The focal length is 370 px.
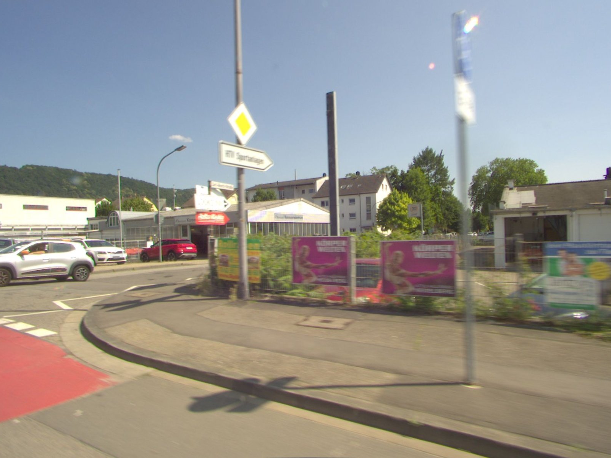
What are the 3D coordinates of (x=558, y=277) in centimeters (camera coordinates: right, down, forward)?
(335, 61, 492)

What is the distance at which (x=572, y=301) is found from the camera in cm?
484

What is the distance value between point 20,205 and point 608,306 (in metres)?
89.9

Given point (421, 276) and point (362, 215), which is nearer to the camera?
point (421, 276)

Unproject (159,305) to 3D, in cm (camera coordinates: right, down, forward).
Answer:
(-270, 137, 693)

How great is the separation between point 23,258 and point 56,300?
17.3 ft

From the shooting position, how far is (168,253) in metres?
24.4

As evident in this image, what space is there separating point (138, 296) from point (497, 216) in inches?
828

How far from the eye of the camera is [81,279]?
13690mm

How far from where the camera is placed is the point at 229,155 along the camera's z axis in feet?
22.5

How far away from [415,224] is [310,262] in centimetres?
6045

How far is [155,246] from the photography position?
2508cm

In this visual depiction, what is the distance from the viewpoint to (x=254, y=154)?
7395 millimetres

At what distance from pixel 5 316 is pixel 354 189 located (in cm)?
6743

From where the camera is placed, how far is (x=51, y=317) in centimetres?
670

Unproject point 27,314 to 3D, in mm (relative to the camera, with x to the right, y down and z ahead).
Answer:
(-5217, 1538, 7052)

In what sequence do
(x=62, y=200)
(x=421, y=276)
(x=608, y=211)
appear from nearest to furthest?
(x=421, y=276) < (x=608, y=211) < (x=62, y=200)

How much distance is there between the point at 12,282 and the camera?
12.7m

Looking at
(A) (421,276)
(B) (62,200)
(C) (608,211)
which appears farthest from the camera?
(B) (62,200)

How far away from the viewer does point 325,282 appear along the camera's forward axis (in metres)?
6.67

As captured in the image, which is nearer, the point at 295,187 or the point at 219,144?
the point at 219,144

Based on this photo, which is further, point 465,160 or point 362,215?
point 362,215

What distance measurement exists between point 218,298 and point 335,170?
7.78 meters
